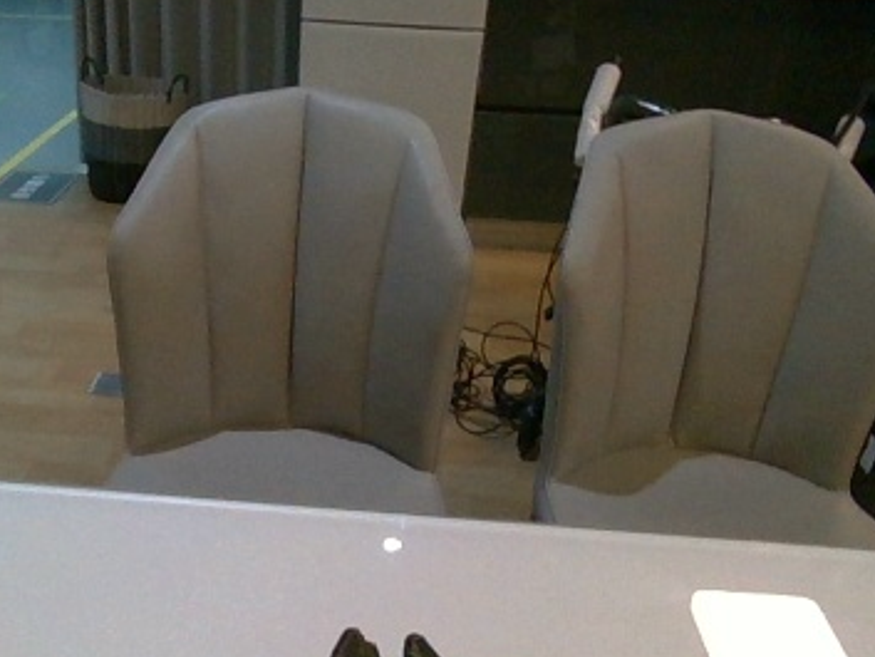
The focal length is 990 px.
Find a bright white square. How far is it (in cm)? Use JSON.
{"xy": [772, 645], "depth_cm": 66.6}
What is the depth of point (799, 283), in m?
1.320
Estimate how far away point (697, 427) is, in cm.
143.8
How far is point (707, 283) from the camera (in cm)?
134.7
